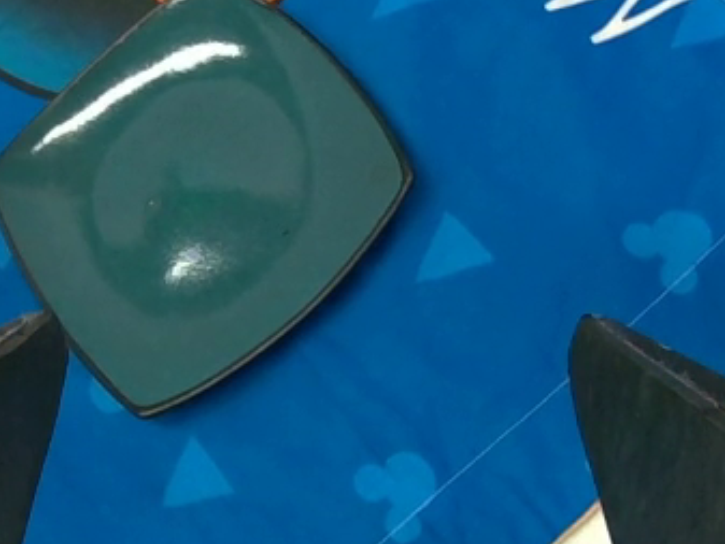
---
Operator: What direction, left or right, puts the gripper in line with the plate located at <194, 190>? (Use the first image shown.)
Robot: left
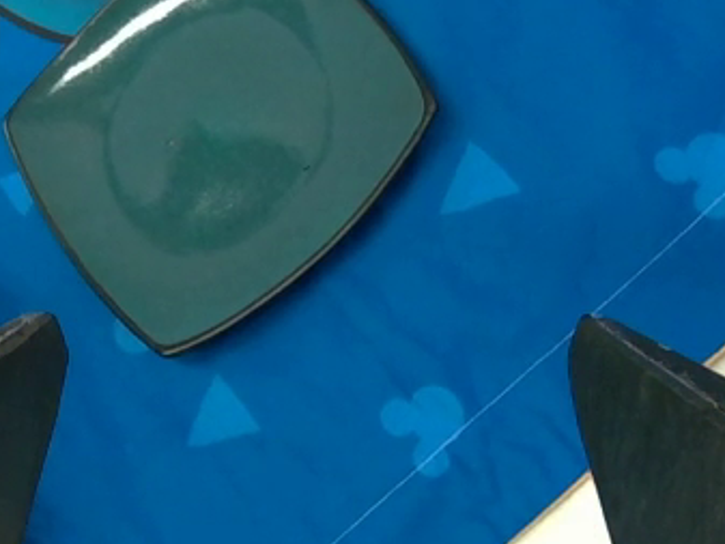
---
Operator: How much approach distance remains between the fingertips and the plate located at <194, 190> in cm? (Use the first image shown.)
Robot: 19.9 centimetres
